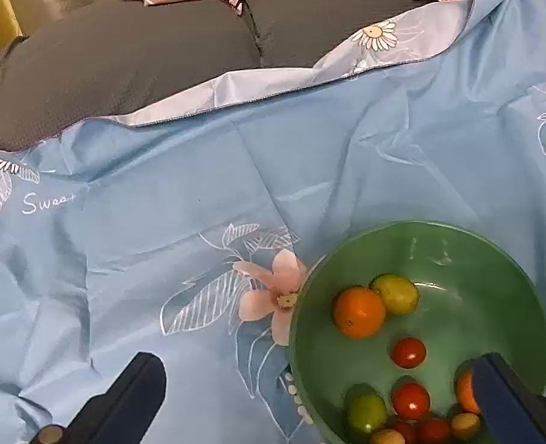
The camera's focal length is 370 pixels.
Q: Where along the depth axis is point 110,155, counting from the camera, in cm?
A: about 47.8 cm
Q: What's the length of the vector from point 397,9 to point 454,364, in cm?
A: about 53.9 cm
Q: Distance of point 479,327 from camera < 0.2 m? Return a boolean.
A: false
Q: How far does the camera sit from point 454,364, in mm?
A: about 281 mm
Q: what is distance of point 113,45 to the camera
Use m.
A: about 0.447 m
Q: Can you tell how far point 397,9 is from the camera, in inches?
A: about 20.2 in
